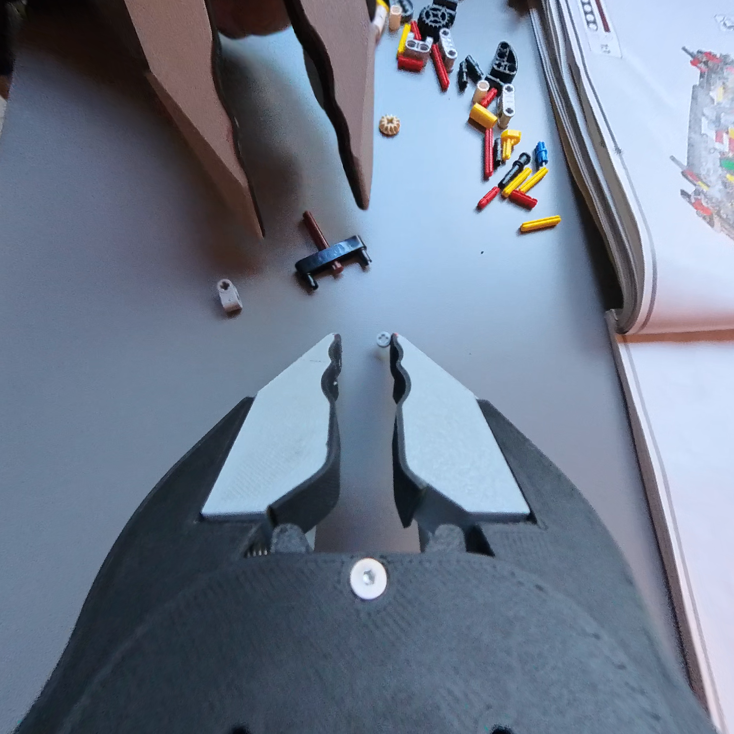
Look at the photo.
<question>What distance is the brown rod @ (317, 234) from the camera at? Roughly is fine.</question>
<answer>approximately 166 millimetres</answer>
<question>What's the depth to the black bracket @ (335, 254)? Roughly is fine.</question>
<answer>approximately 162 millimetres</answer>
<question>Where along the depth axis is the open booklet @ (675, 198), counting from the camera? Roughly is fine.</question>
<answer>approximately 163 millimetres</answer>
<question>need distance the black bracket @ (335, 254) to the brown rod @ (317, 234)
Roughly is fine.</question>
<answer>approximately 17 millimetres</answer>
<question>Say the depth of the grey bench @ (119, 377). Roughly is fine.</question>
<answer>approximately 151 millimetres</answer>
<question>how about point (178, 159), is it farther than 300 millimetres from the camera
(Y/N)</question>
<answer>N</answer>
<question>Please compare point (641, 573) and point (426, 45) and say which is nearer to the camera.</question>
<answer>point (641, 573)</answer>
